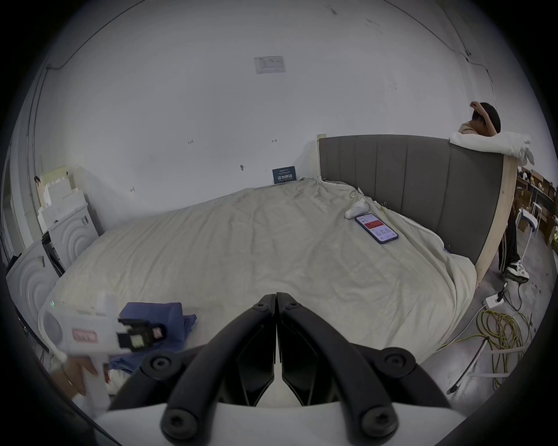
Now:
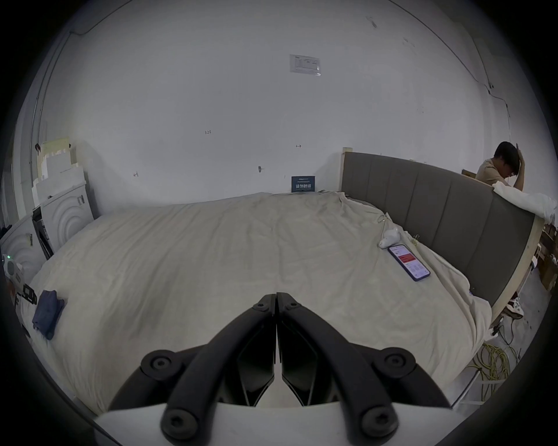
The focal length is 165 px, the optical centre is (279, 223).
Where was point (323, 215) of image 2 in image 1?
[297, 198]
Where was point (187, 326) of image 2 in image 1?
[176, 295]
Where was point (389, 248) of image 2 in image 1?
[356, 218]
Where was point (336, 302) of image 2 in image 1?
[297, 265]
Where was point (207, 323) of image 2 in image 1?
[191, 291]
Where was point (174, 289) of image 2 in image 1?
[168, 272]
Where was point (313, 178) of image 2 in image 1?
[293, 168]
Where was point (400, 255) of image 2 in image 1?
[366, 222]
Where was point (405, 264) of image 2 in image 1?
[371, 230]
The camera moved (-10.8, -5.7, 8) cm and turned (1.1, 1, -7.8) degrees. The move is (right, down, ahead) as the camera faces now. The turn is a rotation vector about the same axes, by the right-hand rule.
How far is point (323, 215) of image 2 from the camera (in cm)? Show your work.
Match in image 1: (297, 198)
Lens distortion: small
Without the rotation = (297, 198) rotated by (-1.1, -1, 7.8) degrees = (297, 204)
Parallax in x = 297 - 323 = -26 px
Pixels from centre = 297 - 279 = 18 px
Depth = (focal length * move right - pixels from centre * move ahead) / parallax = (165 * (-10.8) - 18 * 8) / (-26) = (-1782 - 144) / (-26) = -1926 / (-26) = 74.1 cm
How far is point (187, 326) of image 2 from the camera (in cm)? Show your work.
Match in image 1: (176, 295)
Lens distortion: too large to triangulate
Estimated depth: about 26.6 cm
